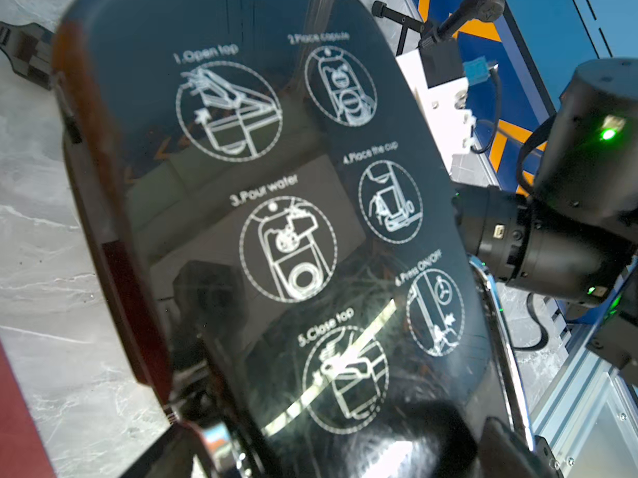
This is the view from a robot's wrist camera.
In the gripper's camera frame: up or down to point at the black plug?
Up.
What left-right shift would put the TCP in line with the black plug? Roughly is fine. Spell it out.
Left: twenty-two centimetres.
Approach-axis distance from fingertips to the black plug, please. Roughly is fine. Spell it out.
Twenty-one centimetres.
